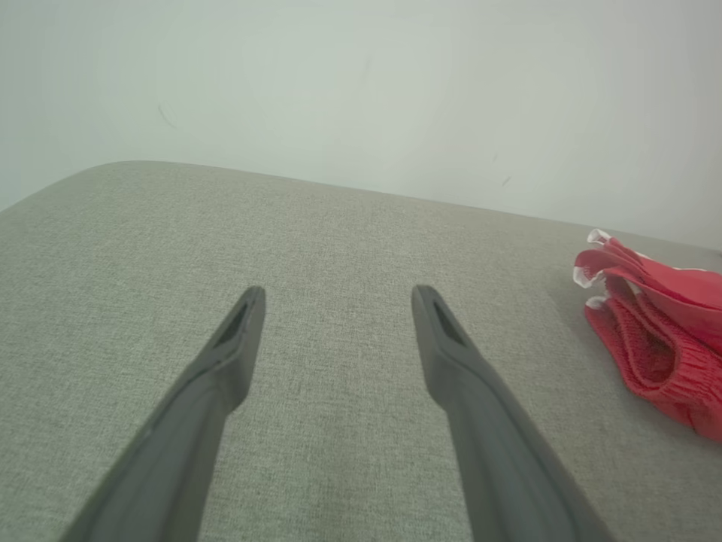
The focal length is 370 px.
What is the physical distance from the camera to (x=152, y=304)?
23.0 cm

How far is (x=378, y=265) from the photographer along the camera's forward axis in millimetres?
306

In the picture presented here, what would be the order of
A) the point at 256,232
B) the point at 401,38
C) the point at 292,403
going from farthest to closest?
the point at 401,38
the point at 256,232
the point at 292,403

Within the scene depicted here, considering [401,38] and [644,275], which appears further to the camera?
[401,38]

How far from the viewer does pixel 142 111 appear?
1.884ft

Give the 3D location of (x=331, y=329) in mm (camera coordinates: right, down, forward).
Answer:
(-20, 39, 239)

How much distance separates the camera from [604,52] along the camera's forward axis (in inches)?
22.17

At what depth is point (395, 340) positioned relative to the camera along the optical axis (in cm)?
24.0

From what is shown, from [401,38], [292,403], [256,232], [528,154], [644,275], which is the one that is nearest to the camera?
[292,403]

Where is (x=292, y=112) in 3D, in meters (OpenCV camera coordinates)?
(-0.113, -0.259, 0.589)

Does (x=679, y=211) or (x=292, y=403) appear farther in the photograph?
(x=679, y=211)

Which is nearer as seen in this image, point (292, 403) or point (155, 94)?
point (292, 403)

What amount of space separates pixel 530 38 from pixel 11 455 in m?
0.723

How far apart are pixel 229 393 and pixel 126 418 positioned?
0.445 ft

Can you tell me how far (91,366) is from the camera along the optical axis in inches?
7.35

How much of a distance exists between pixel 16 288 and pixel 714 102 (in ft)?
3.083

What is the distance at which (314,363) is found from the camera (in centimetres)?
21.6

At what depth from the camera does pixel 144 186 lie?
0.383m

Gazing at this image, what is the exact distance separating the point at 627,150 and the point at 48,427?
2.702 ft

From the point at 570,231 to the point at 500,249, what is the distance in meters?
0.161

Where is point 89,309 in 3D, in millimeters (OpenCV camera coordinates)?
(-177, 25, 218)

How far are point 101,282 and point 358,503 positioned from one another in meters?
0.222

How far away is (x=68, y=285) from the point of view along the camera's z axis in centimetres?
23.2
